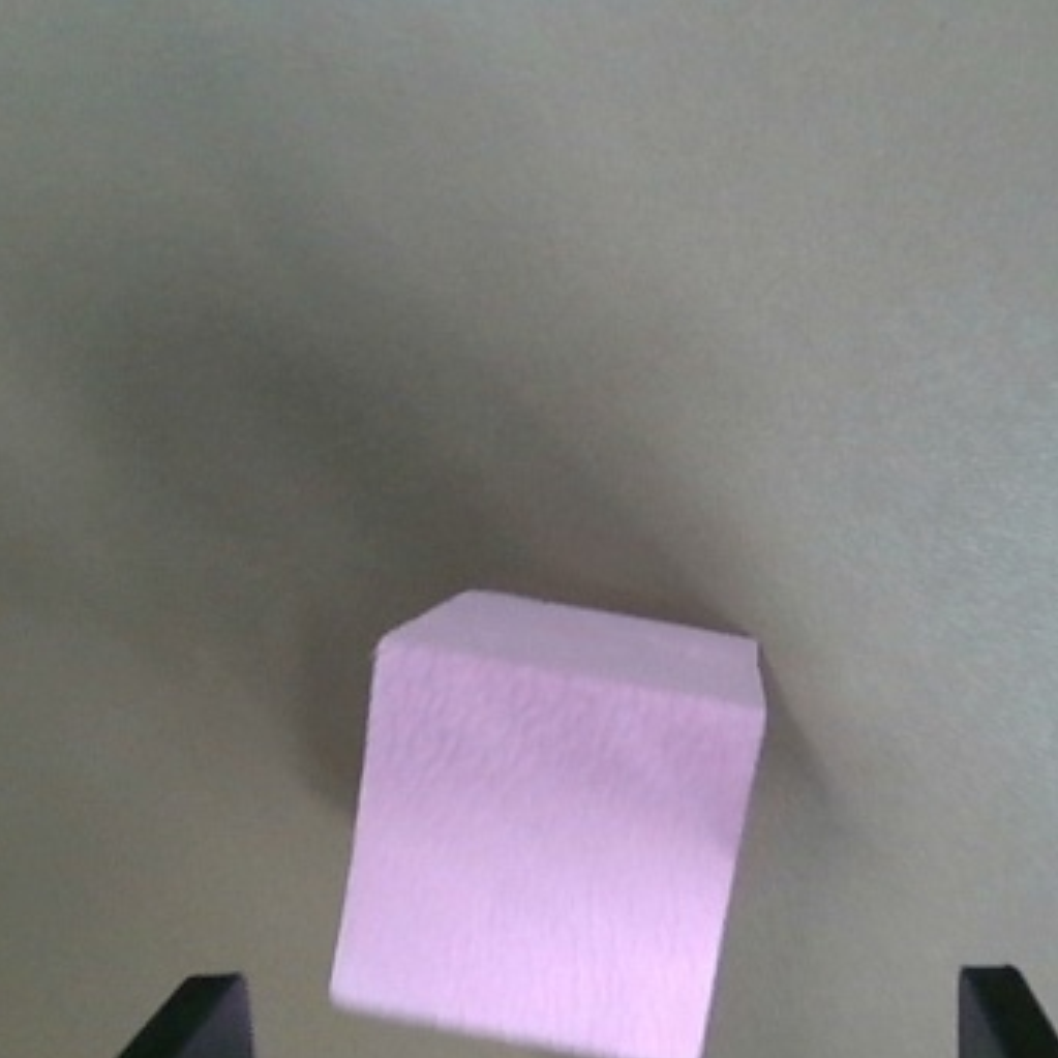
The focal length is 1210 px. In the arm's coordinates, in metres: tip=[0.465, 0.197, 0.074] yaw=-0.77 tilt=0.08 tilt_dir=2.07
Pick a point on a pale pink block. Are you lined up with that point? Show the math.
Pale pink block: pixel (560, 761)
Spot straight below the gripper: (623, 928)
Gap right in the picture ≈ -0.010 m
Gap up in the picture ≈ 0.026 m
Picture right, in the arm's axes = (cos(yaw), sin(yaw)) = (cos(-0.77), sin(-0.77)) = (0.718, -0.696)
Picture up, in the arm's axes = (-sin(yaw), cos(yaw)) = (0.696, 0.718)
Move = gap right × picture right + gap up × picture up = -0.010 × (0.718, -0.696) + 0.026 × (0.696, 0.718) = (0.011, 0.026) m
New position = tip + move = (0.465, 0.197) + (0.011, 0.026) = (0.476, 0.223) m
Distance to move = √(0.011² + 0.026²) = 0.028 m
Lined up (within 0.02 m)? 0.028 ≥ 0.02, so no
